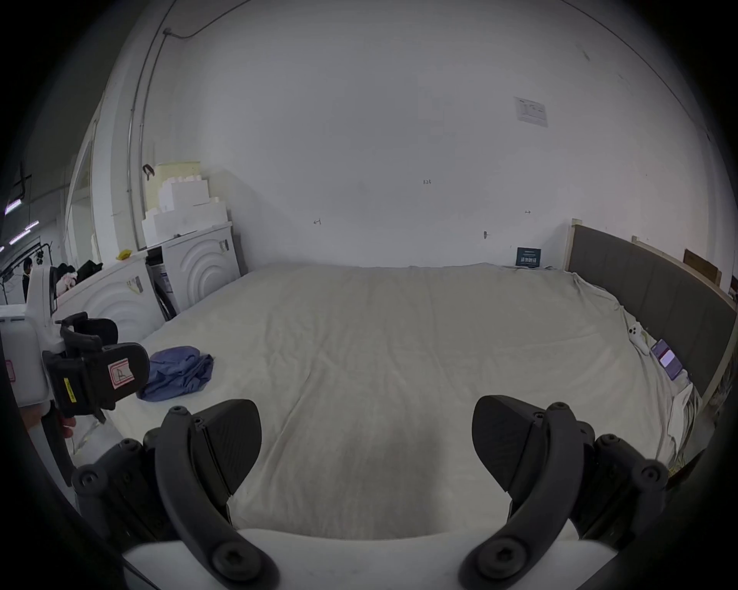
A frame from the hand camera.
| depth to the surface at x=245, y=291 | 94.0 centimetres |
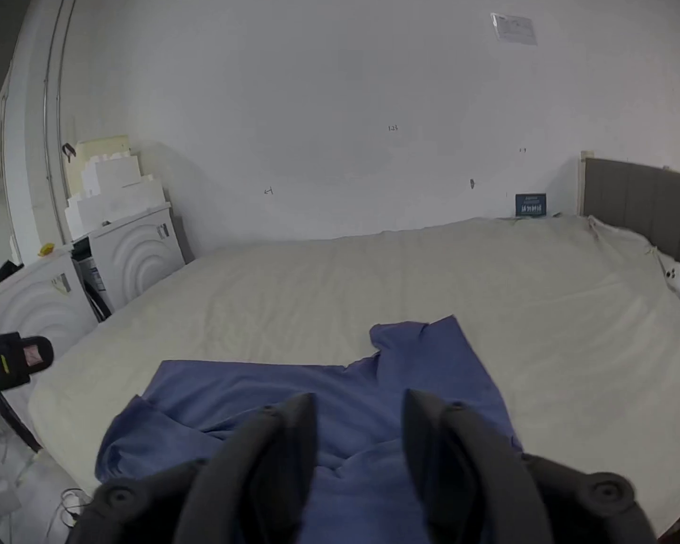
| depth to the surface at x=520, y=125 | 93.3 centimetres |
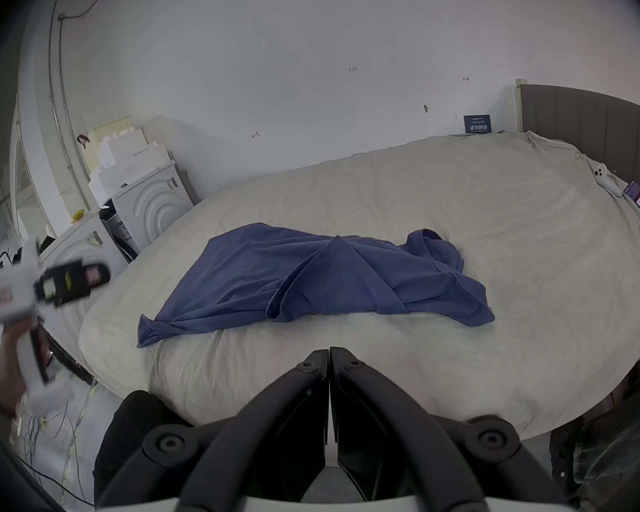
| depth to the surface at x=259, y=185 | 107.4 centimetres |
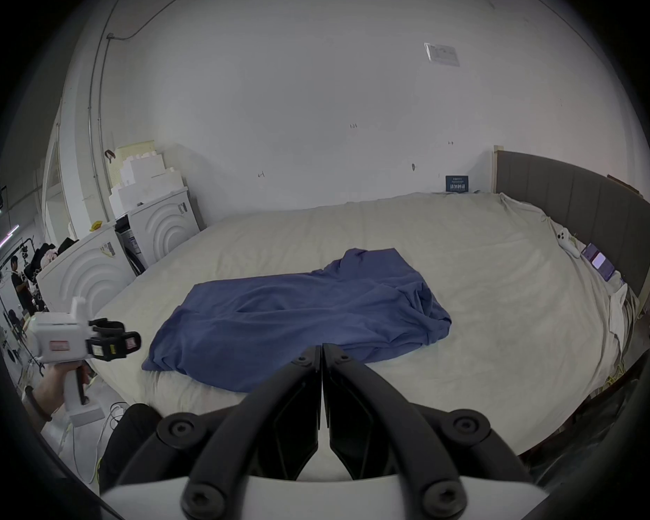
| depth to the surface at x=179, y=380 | 26.9 centimetres |
